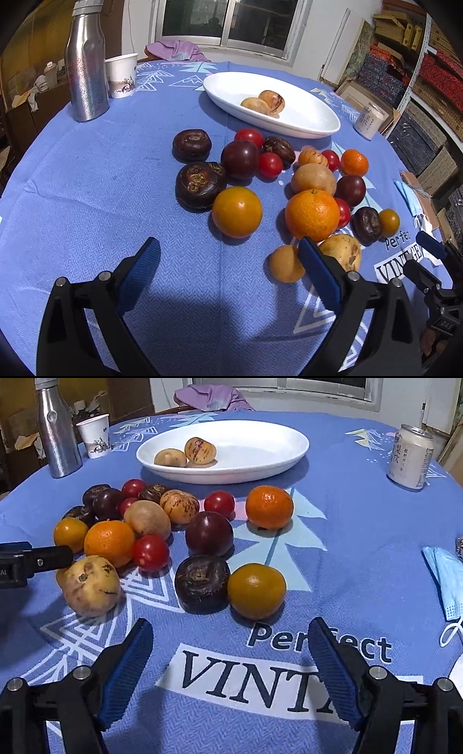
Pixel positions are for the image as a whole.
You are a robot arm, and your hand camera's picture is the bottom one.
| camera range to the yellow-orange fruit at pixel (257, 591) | 15.4 cm |
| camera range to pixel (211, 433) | 43.0 cm |
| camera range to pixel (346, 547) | 21.9 cm |
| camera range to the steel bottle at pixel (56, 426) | 33.5 cm |
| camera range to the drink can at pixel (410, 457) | 27.0 cm |
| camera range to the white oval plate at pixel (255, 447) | 39.2 cm |
